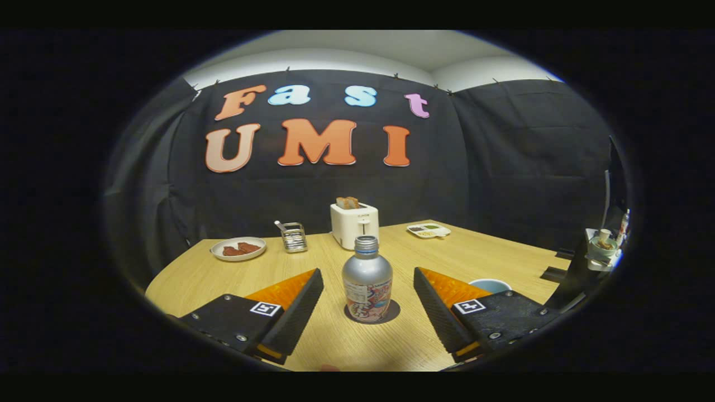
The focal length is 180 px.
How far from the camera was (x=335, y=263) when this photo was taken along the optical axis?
454 mm

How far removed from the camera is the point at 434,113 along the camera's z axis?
0.806 metres

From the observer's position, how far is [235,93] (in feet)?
1.562

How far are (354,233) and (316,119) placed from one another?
520 millimetres

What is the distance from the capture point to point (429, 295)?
3.86 inches

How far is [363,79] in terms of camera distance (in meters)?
0.647

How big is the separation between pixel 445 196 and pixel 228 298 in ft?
3.331

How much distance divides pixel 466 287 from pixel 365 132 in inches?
29.14

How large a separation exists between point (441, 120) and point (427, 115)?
10.5 centimetres

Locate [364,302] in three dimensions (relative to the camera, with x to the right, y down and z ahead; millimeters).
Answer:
(5, 141, 209)

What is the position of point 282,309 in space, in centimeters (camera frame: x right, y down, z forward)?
(-4.1, 6.0, 7.5)

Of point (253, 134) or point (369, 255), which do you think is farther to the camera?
point (253, 134)

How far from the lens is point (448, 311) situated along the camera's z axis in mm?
71

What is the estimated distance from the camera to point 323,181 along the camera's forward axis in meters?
0.690

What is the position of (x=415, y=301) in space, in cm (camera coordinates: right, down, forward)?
(9.8, 19.1, 27.9)

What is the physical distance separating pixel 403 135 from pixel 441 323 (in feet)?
2.753

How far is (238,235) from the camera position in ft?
2.024

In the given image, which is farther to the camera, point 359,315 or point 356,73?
point 356,73

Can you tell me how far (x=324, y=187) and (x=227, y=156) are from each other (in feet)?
1.414

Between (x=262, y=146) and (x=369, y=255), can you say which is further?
(x=262, y=146)

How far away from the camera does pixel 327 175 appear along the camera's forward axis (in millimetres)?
691
